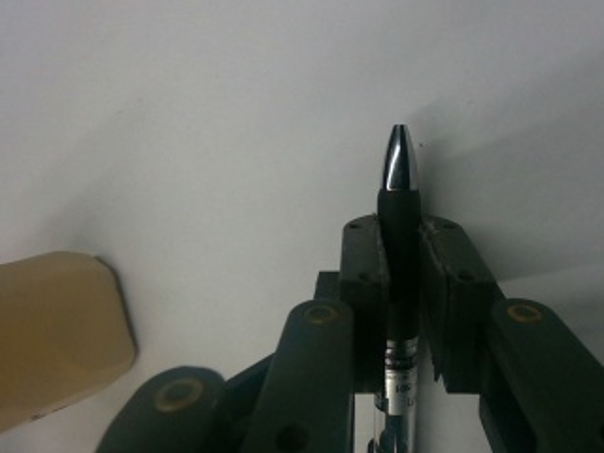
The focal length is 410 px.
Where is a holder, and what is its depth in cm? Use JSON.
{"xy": [40, 340], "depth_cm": 16.0}
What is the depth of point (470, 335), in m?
0.073
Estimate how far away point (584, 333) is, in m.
0.097
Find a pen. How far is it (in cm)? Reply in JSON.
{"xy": [399, 202], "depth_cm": 9.1}
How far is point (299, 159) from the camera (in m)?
0.134
